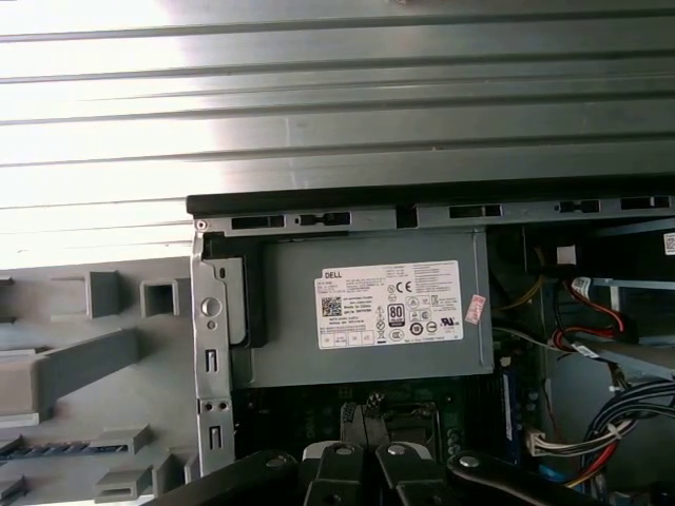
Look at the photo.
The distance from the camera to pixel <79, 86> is 38.1 cm.
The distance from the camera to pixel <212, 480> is 9.0 cm.
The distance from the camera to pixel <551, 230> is 22.9 cm.
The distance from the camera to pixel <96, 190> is 37.8 cm.
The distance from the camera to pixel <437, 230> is 22.2 cm.
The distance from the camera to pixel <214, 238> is 21.2 cm.
